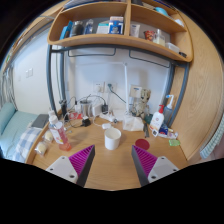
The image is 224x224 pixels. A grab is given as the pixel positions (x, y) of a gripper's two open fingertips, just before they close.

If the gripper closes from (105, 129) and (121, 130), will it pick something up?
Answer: No

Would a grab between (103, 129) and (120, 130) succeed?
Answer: No

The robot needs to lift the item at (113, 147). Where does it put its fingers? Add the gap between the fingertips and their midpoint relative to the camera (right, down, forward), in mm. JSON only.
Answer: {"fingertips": [[103, 136], [121, 138]], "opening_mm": 90, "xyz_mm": [0, 124, 410]}

